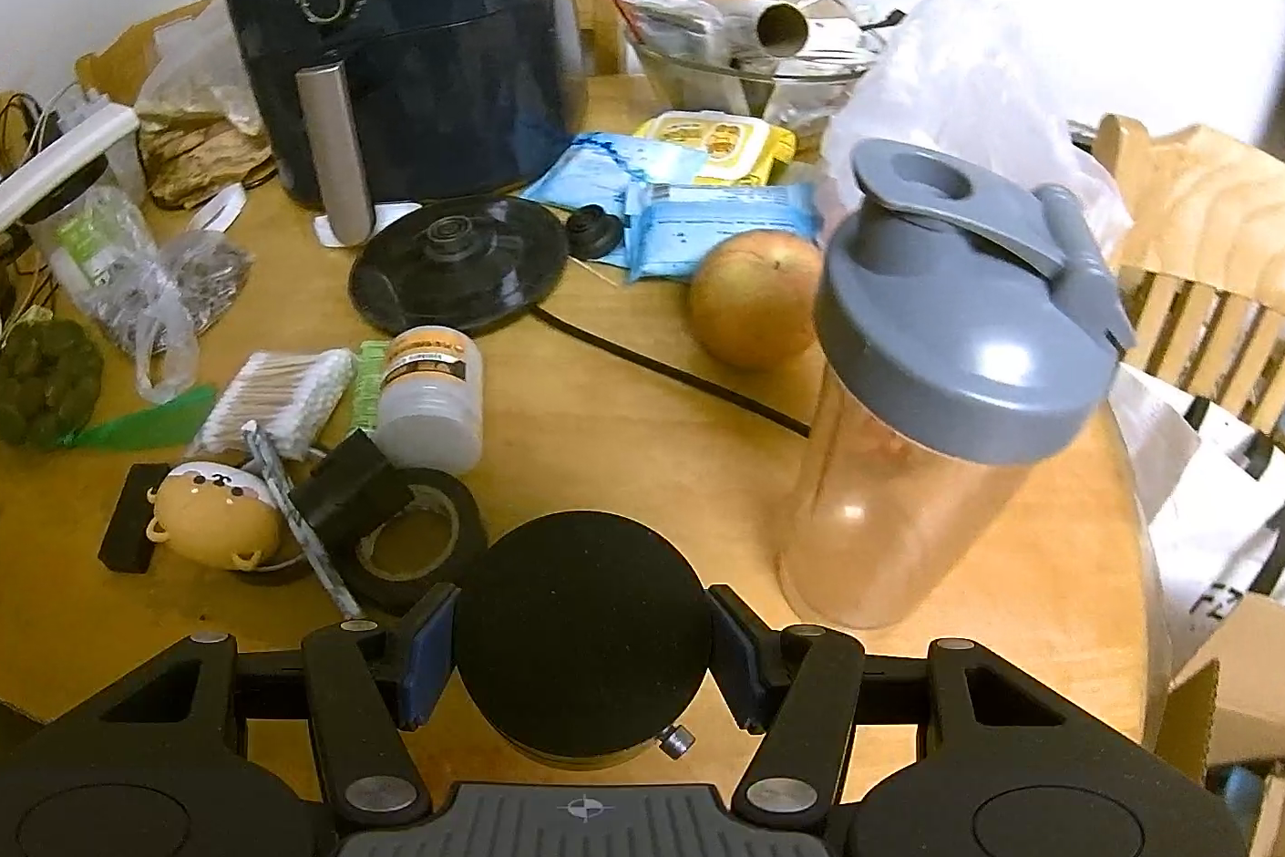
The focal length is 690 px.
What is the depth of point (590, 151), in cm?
47.6
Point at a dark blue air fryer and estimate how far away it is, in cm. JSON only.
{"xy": [399, 16], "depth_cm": 36.4}
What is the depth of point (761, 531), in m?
0.308
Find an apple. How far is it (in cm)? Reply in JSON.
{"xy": [755, 301], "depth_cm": 33.5}
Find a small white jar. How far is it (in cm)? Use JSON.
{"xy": [431, 397], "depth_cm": 30.4}
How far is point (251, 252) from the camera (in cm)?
49.1
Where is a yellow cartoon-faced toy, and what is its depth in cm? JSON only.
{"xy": [211, 518], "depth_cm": 27.5}
